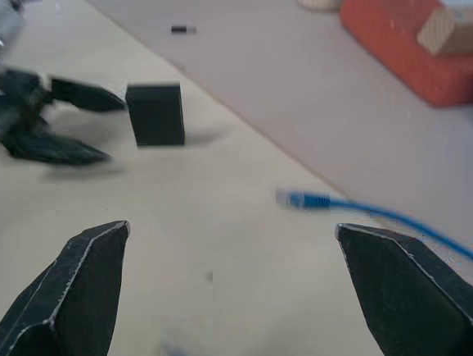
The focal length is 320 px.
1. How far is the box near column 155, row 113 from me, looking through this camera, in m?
0.263
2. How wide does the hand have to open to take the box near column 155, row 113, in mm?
43
